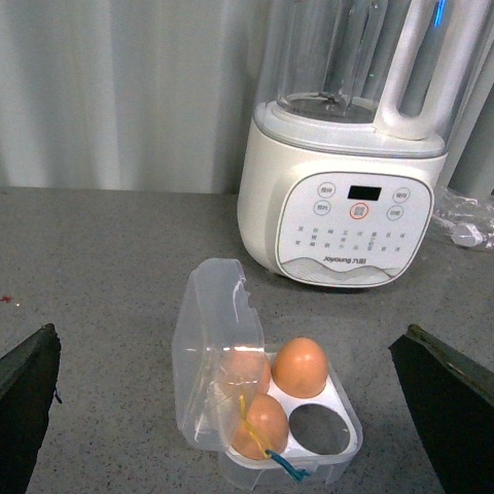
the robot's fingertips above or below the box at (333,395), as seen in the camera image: Above.
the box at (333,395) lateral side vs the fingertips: Right.
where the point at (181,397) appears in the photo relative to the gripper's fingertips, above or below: Below.
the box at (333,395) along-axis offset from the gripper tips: 5.5 inches.
